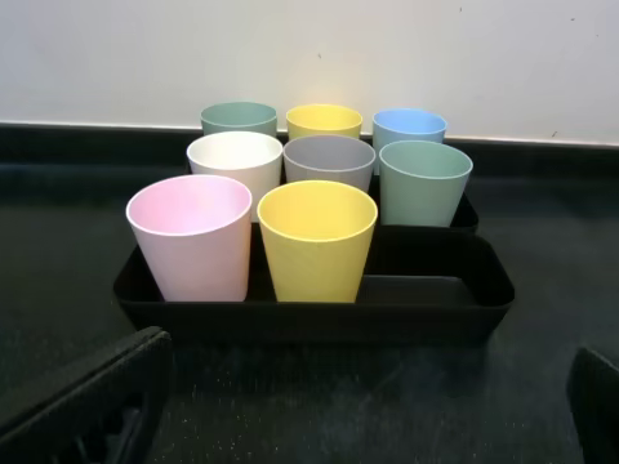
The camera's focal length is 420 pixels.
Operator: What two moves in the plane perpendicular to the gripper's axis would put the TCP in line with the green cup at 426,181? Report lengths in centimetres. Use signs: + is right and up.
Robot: 4.4, -3.5
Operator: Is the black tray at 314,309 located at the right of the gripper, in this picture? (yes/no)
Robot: No.
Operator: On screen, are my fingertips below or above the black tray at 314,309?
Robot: Below.
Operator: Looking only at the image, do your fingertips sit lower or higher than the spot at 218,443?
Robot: Higher.
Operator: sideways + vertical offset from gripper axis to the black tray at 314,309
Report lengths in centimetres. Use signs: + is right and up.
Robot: -3.1, -8.5
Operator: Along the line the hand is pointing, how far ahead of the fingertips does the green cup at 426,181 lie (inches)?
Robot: 9.6
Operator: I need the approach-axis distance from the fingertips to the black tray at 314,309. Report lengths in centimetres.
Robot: 14.0
